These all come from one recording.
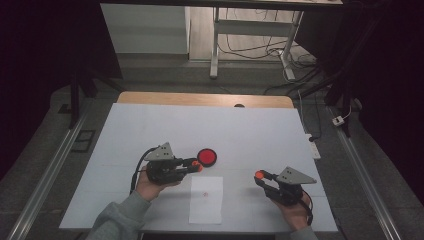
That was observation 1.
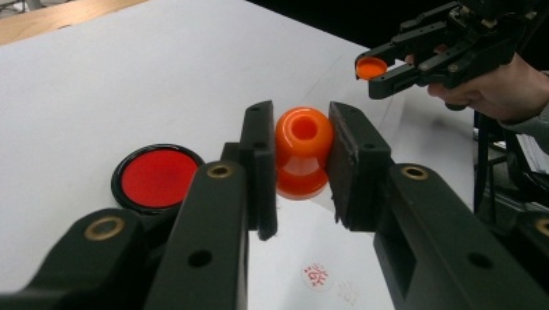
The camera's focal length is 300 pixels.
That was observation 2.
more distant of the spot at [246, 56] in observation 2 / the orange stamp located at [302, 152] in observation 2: the spot at [246, 56] in observation 2
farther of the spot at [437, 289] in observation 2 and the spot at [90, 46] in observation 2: the spot at [90, 46] in observation 2
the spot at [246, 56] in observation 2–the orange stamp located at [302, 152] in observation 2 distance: 328 mm
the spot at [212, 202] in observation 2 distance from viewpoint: 63 mm
